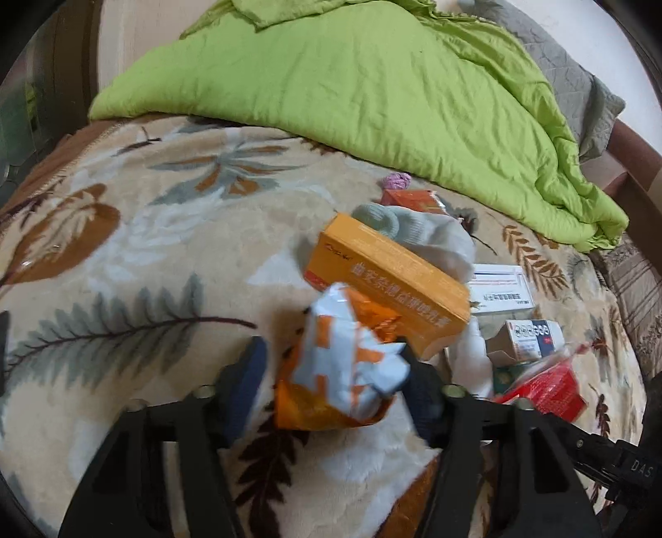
Need the closer of the green quilt seen at (352, 95) and the yellow box seen at (389, 281) to the camera. Answer: the yellow box
Depth check: which is nearer the camera, the spot at pixel (378, 123) or the small open carton seen at (534, 335)? Answer: the small open carton seen at (534, 335)
Please report the distance between the lens and the spot at pixel (299, 154). Answer: 11.5 inches
In the actual world, the yellow box seen at (389, 281) is how far from the white bottle seen at (472, 351)? Answer: 3.2 inches
is the white bottle seen at (472, 351) nearer to camera compared to the white box seen at (501, 285)
Answer yes or no. Answer: yes
What distance separates the leaf-patterned blanket seen at (124, 256) from the camera? Answer: 5.8 inches
In this picture, how far from the camera is the spot at pixel (417, 90)? Answer: 12.6 inches
Identify the one closer to the camera: the spot at pixel (353, 159) or the spot at pixel (338, 408). Answer: the spot at pixel (338, 408)
